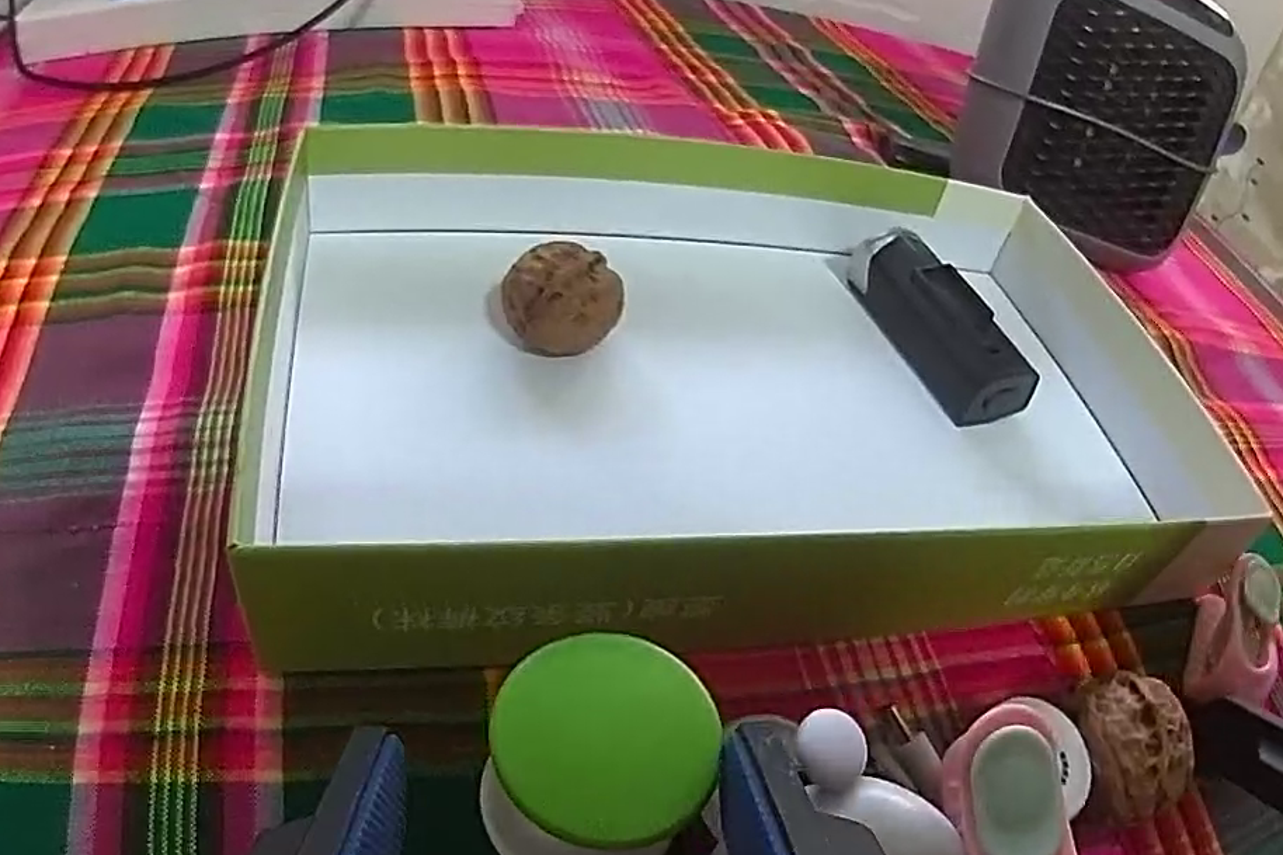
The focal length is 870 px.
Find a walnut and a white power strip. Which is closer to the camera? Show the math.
Walnut: pixel (557, 296), depth ≈ 19.5 cm
White power strip: pixel (105, 11), depth ≈ 31.5 cm
Depths: 19.5 < 31.5
Closer to the camera: walnut
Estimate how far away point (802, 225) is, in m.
0.25
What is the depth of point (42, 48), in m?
0.32
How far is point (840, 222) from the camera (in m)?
0.25
